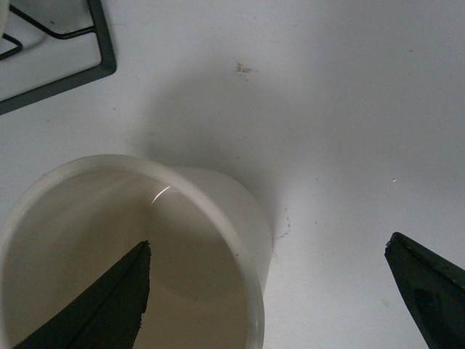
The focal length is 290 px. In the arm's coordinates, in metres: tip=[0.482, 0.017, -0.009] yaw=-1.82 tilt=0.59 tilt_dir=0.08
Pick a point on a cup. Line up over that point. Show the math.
Cup: pixel (219, 211)
Spot straight below the gripper: (255, 242)
Gap right in the image ≈ -0.008 m
Gap up in the image ≈ 0.012 m
Image right, in the arm's axes = (cos(yaw), sin(yaw)) = (cos(-1.82), sin(-1.82)) = (-0.247, -0.969)
Image up, in the arm's axes = (-sin(yaw), cos(yaw)) = (0.969, -0.247)
Move = gap right × image right + gap up × image up = -0.008 × (-0.247, -0.969) + 0.012 × (0.969, -0.247) = (0.014, 0.005) m
Target = tip + move = (0.482, 0.017) + (0.014, 0.005) = (0.496, 0.022) m
Distance to move = √(0.014² + 0.005²) = 0.015 m
Lined up before moving (within 0.02 m)? 0.015 < 0.02, so yes
